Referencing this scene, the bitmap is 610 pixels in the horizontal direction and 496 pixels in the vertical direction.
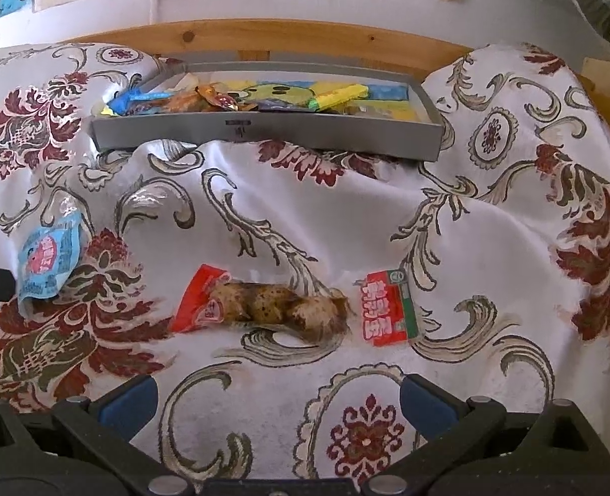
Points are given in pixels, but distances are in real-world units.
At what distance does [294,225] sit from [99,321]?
149mm

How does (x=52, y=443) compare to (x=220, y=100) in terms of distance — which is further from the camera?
(x=220, y=100)

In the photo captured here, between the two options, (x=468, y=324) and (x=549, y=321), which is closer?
(x=549, y=321)

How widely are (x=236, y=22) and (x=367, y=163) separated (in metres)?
0.37

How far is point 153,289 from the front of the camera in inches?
9.67

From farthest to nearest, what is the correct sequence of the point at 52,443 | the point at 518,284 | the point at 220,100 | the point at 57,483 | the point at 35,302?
the point at 220,100, the point at 35,302, the point at 518,284, the point at 52,443, the point at 57,483

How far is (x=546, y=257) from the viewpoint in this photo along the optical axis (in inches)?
7.30

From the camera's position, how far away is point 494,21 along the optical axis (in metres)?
0.51

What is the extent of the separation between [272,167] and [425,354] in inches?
7.29

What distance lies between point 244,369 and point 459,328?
4.74 inches

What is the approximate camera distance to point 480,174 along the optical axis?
31.1 centimetres

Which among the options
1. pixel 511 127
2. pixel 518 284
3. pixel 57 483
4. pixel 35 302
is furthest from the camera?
pixel 511 127

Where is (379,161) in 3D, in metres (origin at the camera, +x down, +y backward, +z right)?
(-0.076, -0.322, 0.066)

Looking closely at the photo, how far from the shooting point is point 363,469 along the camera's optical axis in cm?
14.0

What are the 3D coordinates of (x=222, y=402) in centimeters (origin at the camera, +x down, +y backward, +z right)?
(7.1, -16.0, -3.8)

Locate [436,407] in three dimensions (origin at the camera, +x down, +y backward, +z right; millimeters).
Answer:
(44, -95, 38)

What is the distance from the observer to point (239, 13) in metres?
0.55

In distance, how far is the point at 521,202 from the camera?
24.4 cm

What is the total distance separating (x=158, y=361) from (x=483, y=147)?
327 mm

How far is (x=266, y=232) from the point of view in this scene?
0.25 m

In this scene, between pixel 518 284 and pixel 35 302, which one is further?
pixel 35 302

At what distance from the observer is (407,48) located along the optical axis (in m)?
0.50

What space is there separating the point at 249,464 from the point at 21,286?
0.725 ft
